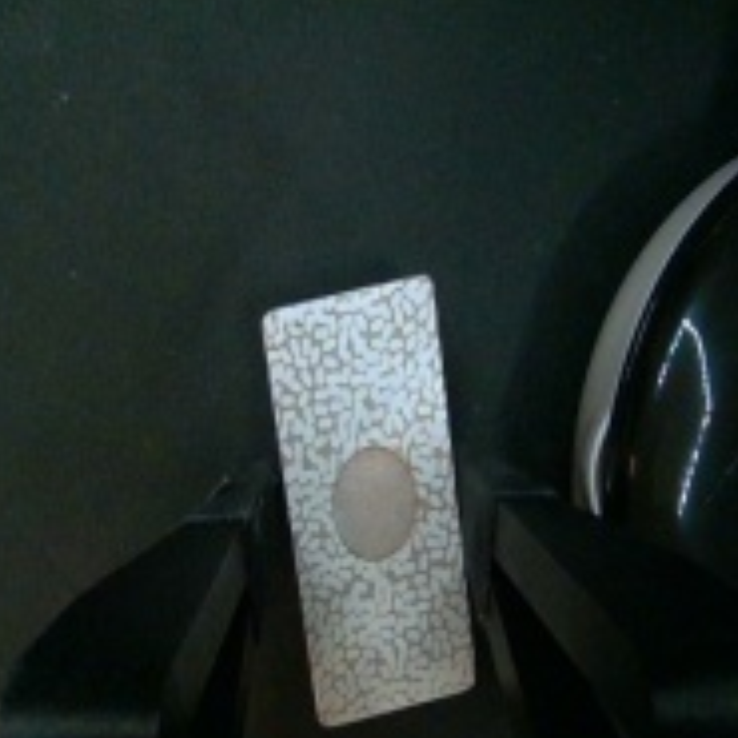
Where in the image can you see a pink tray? no pink tray in this image
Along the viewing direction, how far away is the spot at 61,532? 0.139 metres
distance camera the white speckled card 0.125 metres
